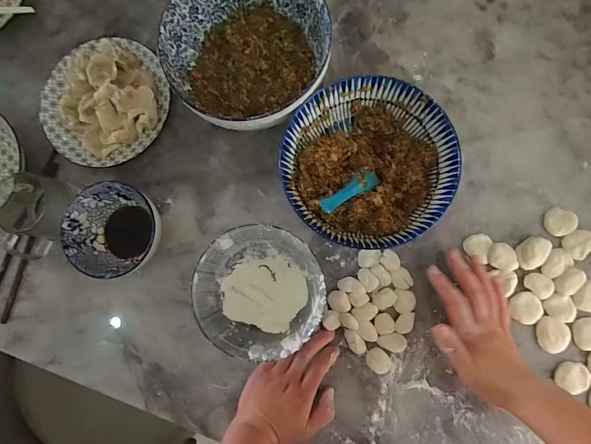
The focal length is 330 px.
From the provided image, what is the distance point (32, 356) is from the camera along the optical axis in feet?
1.57

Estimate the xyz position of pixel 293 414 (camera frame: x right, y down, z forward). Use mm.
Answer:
(-2, 238, 409)

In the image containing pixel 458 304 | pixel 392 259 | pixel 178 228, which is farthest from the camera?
pixel 178 228

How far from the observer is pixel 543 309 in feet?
1.42

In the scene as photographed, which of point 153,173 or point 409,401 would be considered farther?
point 153,173

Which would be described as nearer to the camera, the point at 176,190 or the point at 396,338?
the point at 396,338

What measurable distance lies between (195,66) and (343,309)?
0.40m

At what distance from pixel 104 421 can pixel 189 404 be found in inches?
24.56

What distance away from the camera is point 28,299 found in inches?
19.47

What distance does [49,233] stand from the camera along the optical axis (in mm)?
477

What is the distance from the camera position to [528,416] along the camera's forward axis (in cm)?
34.1

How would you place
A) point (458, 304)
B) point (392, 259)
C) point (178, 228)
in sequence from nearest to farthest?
1. point (458, 304)
2. point (392, 259)
3. point (178, 228)

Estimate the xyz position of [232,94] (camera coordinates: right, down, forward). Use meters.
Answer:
(-0.088, -0.178, 0.463)

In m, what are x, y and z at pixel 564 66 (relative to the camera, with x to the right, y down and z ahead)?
(0.380, -0.220, 0.468)

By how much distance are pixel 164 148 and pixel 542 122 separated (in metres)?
0.55

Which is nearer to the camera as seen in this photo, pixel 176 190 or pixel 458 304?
pixel 458 304

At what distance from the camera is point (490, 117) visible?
464mm

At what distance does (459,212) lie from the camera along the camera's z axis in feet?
1.49

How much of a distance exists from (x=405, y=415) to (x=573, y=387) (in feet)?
0.69

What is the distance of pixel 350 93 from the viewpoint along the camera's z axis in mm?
421

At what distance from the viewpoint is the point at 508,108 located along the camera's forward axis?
1.535 feet

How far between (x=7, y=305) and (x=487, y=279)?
67.0cm

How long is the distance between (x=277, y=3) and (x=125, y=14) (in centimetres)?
26.6
